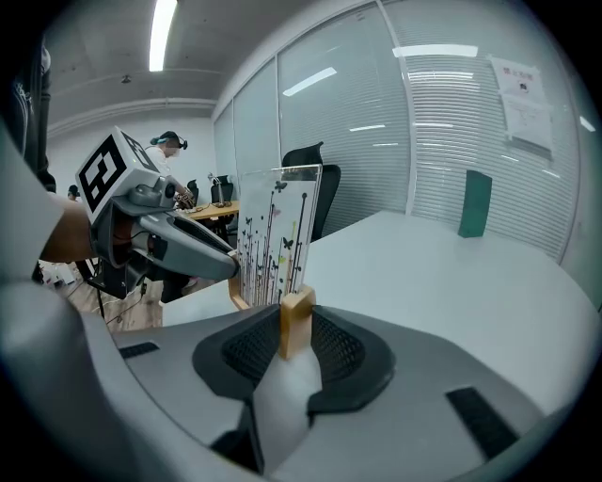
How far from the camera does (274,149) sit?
1301mm

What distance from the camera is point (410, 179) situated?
2.006ft

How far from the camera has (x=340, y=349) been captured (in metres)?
0.07

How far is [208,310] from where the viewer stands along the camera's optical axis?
0.594 feet

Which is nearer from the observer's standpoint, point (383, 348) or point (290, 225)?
point (383, 348)

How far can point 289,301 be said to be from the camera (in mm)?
110

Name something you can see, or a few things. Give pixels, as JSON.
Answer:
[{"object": "green block", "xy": [475, 216]}]

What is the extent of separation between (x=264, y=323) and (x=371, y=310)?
0.17 m

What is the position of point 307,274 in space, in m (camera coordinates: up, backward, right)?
(-0.072, -0.271, 0.015)

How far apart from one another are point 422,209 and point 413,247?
18.28 inches

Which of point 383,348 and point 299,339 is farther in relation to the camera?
point 299,339

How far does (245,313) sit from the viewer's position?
91 mm

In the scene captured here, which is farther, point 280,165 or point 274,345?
point 280,165

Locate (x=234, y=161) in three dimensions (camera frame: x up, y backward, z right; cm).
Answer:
(120.3, -197.1, -102.2)

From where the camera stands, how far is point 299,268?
0.10 metres

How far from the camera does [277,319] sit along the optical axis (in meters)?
0.10

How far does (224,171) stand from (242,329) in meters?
3.01

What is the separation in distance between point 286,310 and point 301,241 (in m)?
0.06
